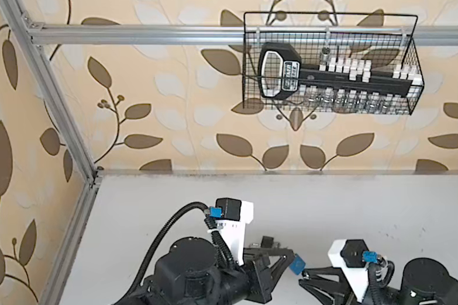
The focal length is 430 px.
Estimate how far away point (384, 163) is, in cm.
124.6
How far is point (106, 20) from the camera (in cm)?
93.6
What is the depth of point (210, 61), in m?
1.01
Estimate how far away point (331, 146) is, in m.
1.20
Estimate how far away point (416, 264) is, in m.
0.57
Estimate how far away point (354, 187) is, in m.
1.22
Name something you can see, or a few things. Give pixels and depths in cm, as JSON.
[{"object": "black socket set holder", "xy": [282, 72], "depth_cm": 85.8}, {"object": "back wire basket", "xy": [293, 63], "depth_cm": 84.0}]
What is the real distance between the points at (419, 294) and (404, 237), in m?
0.57
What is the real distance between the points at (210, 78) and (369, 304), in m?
0.68
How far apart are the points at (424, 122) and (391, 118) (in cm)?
9.1
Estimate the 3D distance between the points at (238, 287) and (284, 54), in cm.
48.4
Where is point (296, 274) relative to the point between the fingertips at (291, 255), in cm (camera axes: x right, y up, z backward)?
0.8, -3.1, -0.7
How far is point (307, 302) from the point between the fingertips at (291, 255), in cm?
8.4
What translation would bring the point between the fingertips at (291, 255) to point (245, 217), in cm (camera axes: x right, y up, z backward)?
-6.8, 5.8, 6.1
